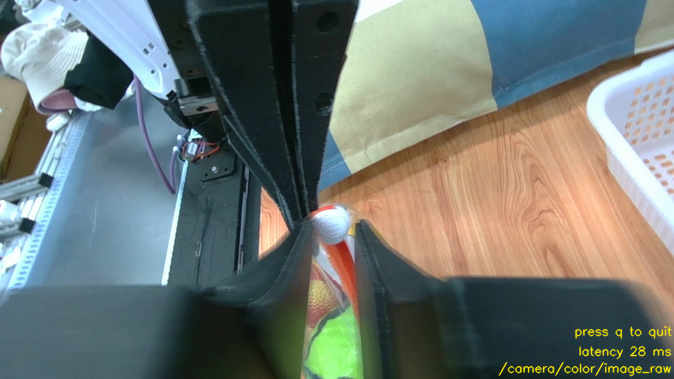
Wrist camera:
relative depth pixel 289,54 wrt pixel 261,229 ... -15.4 inches
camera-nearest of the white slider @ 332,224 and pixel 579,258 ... the white slider @ 332,224
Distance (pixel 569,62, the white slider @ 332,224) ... 15.7 inches
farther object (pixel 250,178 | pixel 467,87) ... pixel 250,178
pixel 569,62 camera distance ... 15.4 inches
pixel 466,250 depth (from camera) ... 15.5 inches
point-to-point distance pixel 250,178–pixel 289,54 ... 18.6 inches
